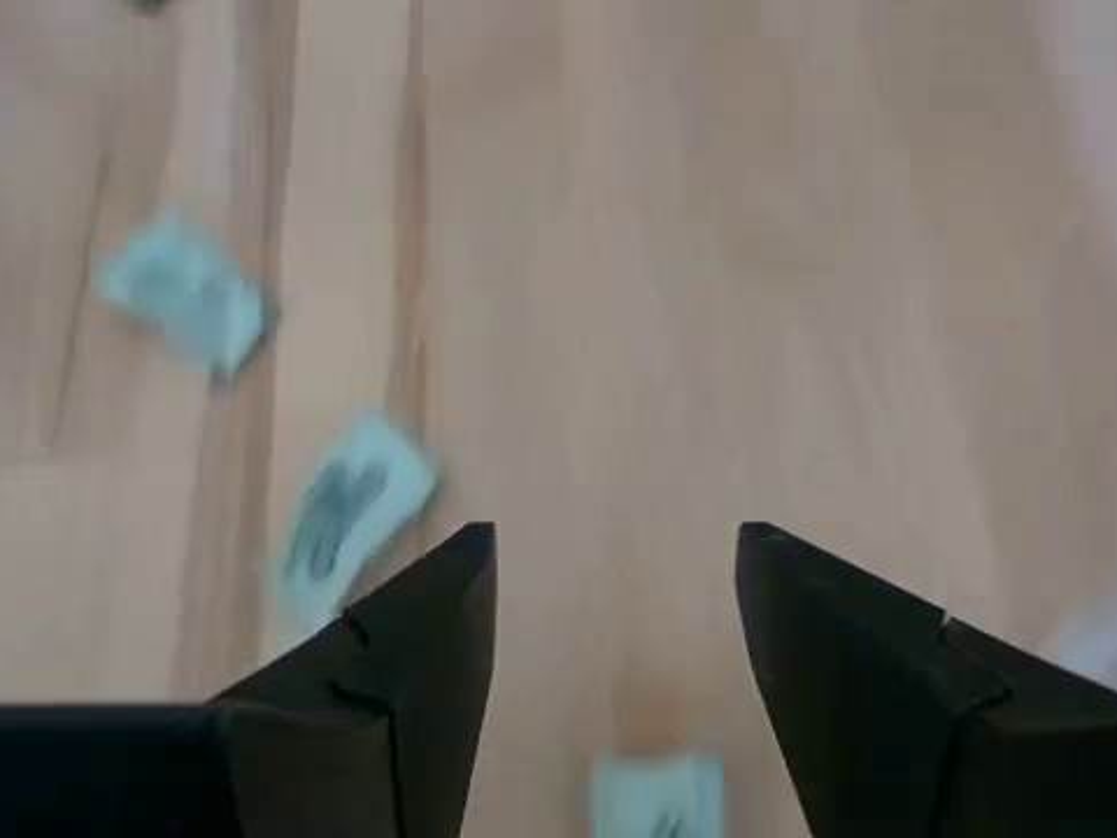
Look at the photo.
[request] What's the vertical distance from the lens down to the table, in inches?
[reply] About 7.7 in.
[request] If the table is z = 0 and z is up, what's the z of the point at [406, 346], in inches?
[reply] About 0.0 in.
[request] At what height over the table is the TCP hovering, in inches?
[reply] About 3.4 in.
